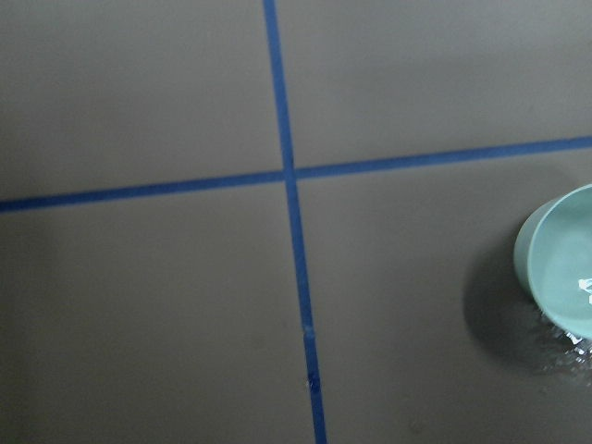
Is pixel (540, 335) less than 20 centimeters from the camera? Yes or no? no
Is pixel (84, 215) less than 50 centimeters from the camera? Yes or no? yes
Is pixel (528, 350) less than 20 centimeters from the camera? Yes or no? no
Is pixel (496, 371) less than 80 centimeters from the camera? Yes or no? yes
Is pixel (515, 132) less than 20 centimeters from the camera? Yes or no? no
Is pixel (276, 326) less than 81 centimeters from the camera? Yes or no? yes
